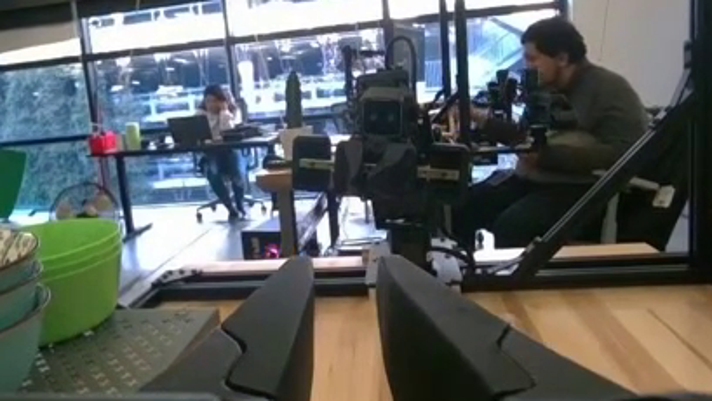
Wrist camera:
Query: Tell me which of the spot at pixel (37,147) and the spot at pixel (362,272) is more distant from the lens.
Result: The spot at pixel (37,147).
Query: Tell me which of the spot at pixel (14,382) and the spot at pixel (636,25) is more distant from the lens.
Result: The spot at pixel (636,25).
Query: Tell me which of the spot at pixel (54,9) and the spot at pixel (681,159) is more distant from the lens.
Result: The spot at pixel (54,9).
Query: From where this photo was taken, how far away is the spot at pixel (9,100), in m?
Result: Approximately 4.45 m.
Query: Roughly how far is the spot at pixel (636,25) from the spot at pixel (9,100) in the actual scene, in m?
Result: Approximately 4.79 m.
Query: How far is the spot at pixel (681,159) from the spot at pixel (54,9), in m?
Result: Approximately 4.88 m.
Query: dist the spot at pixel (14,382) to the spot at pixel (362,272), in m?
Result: Approximately 0.60 m.
